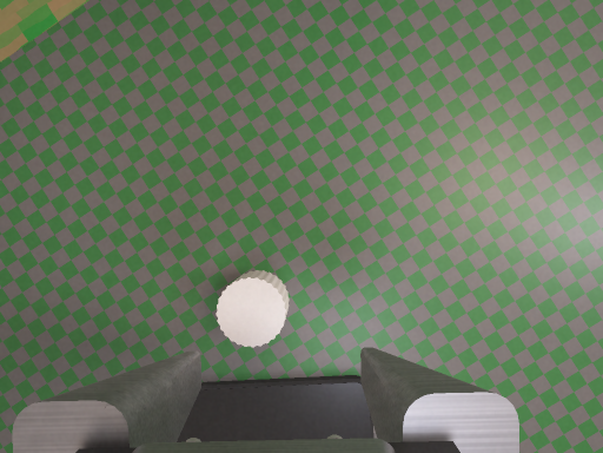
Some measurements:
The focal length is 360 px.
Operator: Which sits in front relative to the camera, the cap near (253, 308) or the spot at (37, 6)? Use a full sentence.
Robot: Of the spot at (37, 6) and the cap near (253, 308), the one nearer the lens is the cap near (253, 308).
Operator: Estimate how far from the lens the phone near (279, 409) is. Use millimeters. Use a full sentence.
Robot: The phone near (279, 409) appears at a camera distance of 232 mm.
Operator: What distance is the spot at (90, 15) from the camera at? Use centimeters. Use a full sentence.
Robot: The spot at (90, 15) has a depth from the camera of 24 cm.
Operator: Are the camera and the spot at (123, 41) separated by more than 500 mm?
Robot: No.
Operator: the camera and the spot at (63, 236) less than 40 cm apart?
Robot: Yes.
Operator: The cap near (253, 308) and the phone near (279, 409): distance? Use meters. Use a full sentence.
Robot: The segment joining the cap near (253, 308) and the phone near (279, 409) has a length of 0.07 m.
